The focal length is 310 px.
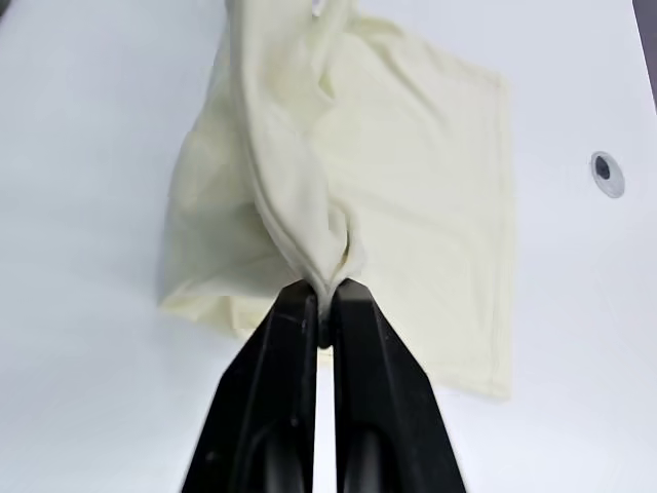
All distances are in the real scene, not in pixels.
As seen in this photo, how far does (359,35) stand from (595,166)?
287 millimetres

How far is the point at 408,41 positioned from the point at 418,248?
7.63 inches

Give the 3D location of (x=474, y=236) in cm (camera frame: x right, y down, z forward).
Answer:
(13.0, -2.4, 27.5)

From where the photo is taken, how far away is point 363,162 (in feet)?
0.829

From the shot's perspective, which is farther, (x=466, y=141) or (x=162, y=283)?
(x=466, y=141)

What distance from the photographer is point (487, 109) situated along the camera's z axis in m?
0.308

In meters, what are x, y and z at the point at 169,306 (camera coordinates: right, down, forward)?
(-0.096, 0.026, 0.189)

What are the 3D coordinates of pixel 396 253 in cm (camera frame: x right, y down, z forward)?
(5.5, -0.9, 24.8)

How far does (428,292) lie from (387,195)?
8.5cm

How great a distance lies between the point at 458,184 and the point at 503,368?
160 mm

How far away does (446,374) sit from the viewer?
9.37 inches

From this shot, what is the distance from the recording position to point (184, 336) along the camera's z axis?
0.190 m

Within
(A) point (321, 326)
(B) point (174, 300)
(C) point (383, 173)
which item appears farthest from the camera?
(C) point (383, 173)

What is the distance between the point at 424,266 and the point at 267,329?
0.681 ft

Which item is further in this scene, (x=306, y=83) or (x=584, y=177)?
(x=584, y=177)

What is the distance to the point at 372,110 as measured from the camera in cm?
26.4

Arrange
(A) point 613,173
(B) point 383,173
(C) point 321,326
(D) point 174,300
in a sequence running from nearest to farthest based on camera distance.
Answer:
(C) point 321,326 → (D) point 174,300 → (B) point 383,173 → (A) point 613,173

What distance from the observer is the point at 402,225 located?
9.99 inches

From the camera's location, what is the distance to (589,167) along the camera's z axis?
1.094ft

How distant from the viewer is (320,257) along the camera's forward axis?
88 millimetres

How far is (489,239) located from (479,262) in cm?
2.5

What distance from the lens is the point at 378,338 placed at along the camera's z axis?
0.220ft

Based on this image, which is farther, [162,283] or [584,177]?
[584,177]
